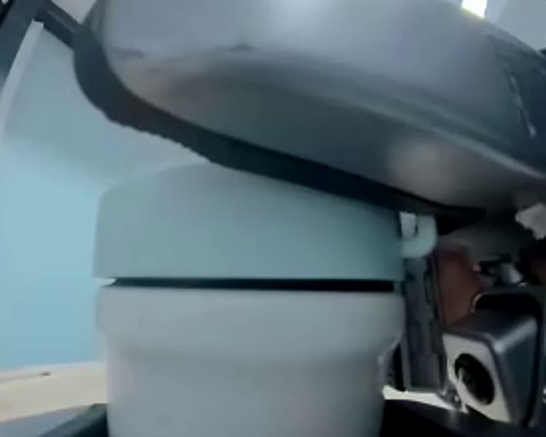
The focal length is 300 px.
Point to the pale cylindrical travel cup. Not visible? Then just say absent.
(x=228, y=354)
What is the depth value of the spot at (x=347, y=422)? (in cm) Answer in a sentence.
It's 7.7 centimetres away.
